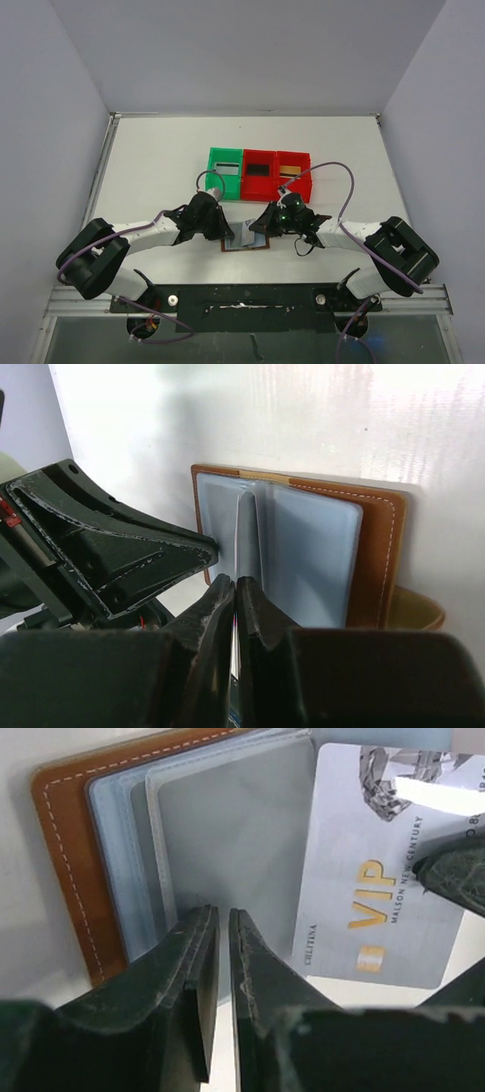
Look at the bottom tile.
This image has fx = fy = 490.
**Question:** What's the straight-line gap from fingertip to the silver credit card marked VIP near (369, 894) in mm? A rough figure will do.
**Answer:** About 52 millimeters

